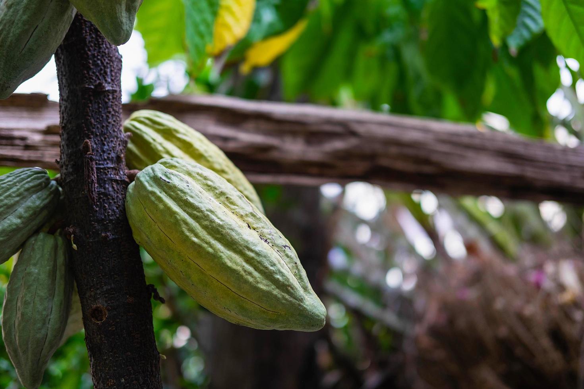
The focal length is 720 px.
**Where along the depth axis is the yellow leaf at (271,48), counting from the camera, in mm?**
1045

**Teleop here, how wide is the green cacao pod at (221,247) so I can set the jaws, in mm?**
81

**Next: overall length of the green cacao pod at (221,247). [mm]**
177

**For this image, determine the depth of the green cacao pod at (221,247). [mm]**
533

